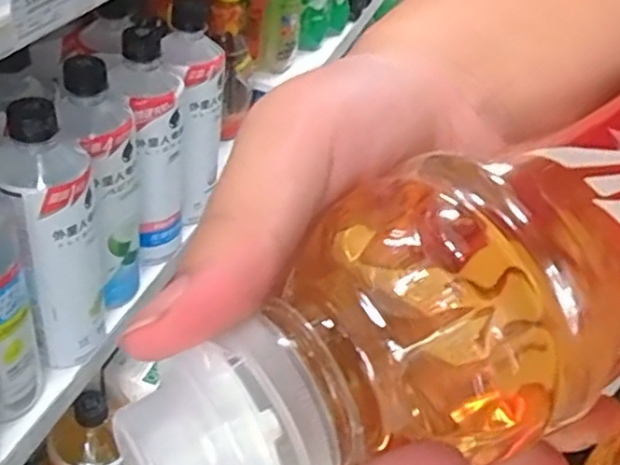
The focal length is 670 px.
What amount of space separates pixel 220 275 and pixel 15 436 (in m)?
0.428

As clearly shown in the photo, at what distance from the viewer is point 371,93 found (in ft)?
0.546

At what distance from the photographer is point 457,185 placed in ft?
0.489

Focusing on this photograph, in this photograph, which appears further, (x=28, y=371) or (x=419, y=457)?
(x=28, y=371)

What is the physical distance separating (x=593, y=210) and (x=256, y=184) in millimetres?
71

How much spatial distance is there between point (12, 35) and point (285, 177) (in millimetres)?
239

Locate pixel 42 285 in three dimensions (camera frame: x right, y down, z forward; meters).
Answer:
(-0.188, 0.037, 0.460)

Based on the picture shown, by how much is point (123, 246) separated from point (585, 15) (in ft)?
1.328

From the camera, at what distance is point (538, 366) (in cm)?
13.3

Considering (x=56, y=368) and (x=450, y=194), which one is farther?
(x=56, y=368)

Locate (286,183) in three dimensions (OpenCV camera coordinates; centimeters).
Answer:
(-0.5, -1.0, 14.2)

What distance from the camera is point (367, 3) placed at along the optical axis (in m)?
1.034

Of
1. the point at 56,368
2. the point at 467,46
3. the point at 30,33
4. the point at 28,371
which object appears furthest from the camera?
the point at 56,368

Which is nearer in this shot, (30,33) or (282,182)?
(282,182)

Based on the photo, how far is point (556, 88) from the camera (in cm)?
21.3

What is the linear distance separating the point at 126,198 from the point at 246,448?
1.366ft

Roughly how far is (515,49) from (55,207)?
312 mm

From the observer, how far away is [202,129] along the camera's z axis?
0.609 metres

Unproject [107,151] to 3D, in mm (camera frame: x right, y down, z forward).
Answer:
(-146, -58, 474)

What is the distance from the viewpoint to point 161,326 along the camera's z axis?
0.117 metres

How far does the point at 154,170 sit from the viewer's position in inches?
21.68

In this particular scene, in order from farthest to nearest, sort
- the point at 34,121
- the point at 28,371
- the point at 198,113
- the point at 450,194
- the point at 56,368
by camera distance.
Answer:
the point at 198,113 → the point at 56,368 → the point at 28,371 → the point at 34,121 → the point at 450,194

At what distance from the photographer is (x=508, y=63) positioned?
0.211m
